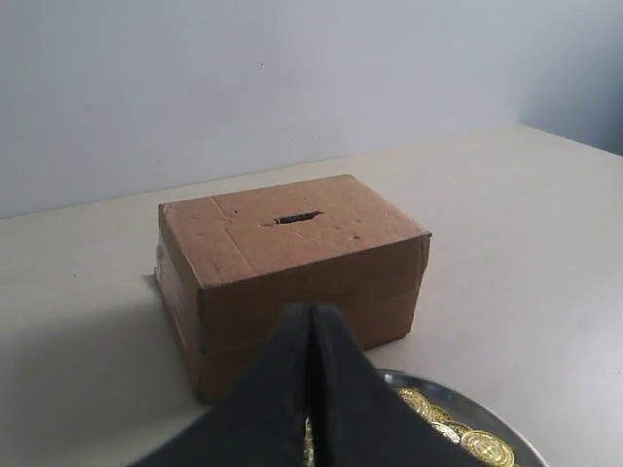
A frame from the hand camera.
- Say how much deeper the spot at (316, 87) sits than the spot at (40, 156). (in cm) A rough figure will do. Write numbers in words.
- Fifteen centimetres.
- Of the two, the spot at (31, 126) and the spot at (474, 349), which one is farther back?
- The spot at (31, 126).
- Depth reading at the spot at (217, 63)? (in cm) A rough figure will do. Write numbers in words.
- Sixty-four centimetres.
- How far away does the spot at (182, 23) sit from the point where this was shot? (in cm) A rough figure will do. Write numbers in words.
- Sixty centimetres.
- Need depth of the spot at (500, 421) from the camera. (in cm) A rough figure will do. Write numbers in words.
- Thirty-four centimetres.
